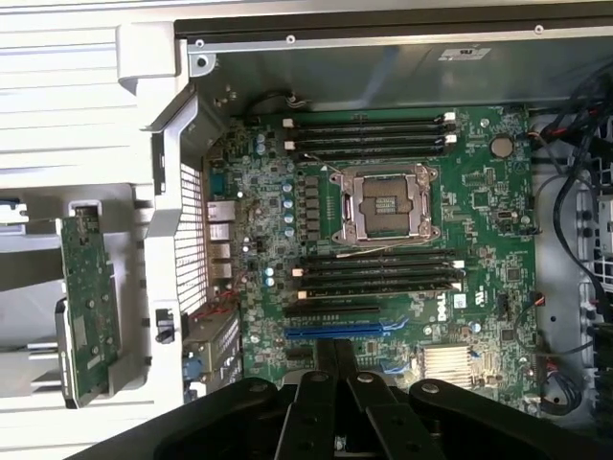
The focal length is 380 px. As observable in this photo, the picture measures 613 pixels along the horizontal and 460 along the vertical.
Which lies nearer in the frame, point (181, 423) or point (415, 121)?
point (181, 423)

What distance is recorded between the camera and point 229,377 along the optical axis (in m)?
0.31

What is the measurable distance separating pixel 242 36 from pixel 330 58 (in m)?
0.06

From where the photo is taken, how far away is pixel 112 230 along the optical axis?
36.0 cm

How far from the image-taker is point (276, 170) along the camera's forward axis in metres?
0.35

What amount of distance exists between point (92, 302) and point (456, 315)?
1.082 ft

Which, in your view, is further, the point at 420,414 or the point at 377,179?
the point at 377,179

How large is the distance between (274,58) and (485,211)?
247mm

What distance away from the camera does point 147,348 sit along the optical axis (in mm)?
381

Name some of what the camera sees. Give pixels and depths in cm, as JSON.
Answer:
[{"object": "gpu", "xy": [87, 309], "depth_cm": 31.8}, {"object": "bare CPU socket", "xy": [382, 203], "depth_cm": 35.5}]

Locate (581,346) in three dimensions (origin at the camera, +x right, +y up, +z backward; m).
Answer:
(0.250, -0.102, -0.340)

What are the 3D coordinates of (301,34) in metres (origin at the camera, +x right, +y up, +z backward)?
(-0.003, 0.109, -0.206)

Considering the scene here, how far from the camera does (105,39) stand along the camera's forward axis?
0.37 meters

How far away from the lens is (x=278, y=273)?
0.36m

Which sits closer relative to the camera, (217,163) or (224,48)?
(224,48)

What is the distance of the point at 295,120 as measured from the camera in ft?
1.14

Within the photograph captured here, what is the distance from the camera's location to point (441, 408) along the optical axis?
0.10 m

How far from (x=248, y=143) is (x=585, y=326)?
37.2 centimetres
